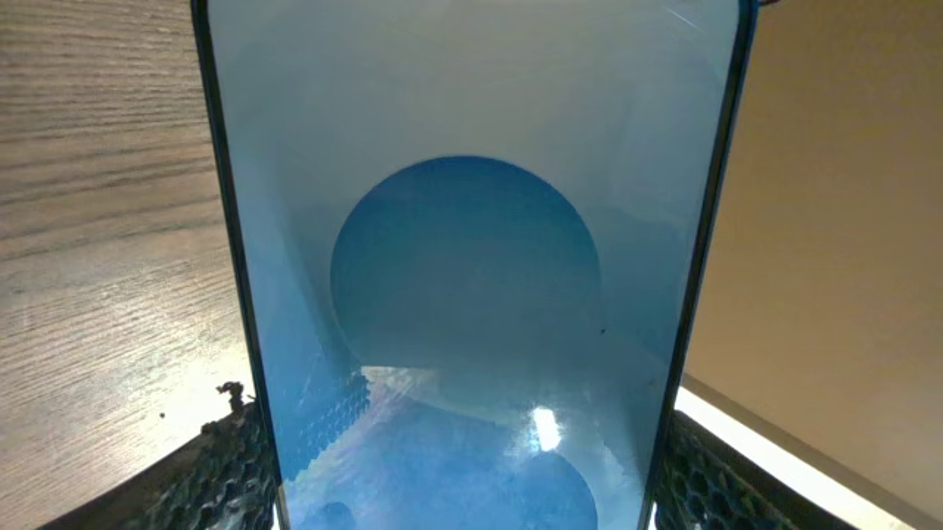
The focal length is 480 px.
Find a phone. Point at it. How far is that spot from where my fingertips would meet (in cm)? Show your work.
Where the fingertips would meet: pixel (468, 435), depth ≈ 9.5 cm
Phone: pixel (469, 145), depth ≈ 7.5 cm
Forward = object depth - fingertip depth = 7.5 - 9.5 = -2.0 cm
Right of the fingertips ≈ 0.0 cm
Down from the fingertips ≈ -5.3 cm
Total distance = sqrt(forward^2 + right^2 + down^2) = sqrt((-2.0)^2 + 0.0^2 + (-5.3)^2) = 5.7 cm
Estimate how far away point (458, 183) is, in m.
0.076
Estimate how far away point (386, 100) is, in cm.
7.3
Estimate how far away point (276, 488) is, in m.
0.092
